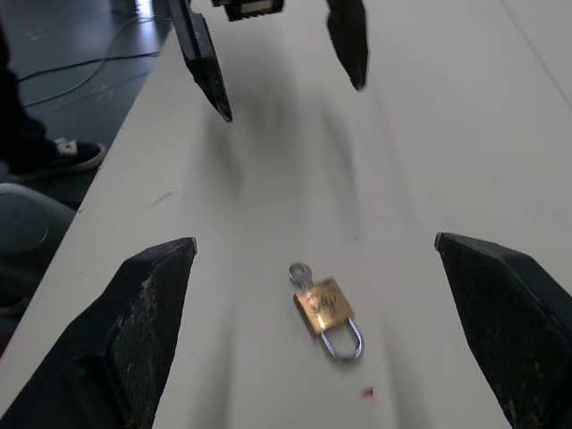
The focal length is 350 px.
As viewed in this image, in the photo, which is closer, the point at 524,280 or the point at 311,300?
the point at 524,280

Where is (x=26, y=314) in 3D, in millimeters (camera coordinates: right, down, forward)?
(-121, 48, 165)

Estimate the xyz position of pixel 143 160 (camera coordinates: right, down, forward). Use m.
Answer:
(-0.089, -0.035, 0.226)

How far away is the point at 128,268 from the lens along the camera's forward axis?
74 mm

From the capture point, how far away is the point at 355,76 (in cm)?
19.8

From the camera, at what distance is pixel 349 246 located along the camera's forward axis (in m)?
0.209

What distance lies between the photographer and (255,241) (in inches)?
7.91

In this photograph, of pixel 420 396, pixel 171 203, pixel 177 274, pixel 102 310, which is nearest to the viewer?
pixel 102 310

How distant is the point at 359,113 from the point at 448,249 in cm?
20.7

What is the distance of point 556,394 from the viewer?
6.0 cm

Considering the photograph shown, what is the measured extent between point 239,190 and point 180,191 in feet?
0.116

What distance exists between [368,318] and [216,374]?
0.266 ft

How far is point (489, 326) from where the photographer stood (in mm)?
77

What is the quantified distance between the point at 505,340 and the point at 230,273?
0.451 feet

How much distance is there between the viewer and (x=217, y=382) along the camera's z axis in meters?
0.157

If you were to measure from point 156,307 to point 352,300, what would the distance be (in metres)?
0.134

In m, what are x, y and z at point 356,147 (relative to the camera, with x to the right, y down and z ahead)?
(0.055, -0.049, 0.259)

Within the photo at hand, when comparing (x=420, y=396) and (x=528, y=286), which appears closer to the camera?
(x=528, y=286)

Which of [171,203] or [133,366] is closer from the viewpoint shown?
[133,366]

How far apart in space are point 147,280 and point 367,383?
0.442 ft

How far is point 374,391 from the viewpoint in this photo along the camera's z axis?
0.164 metres

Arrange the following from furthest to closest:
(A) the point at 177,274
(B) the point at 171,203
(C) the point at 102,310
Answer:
1. (B) the point at 171,203
2. (A) the point at 177,274
3. (C) the point at 102,310

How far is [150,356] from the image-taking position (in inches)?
2.79
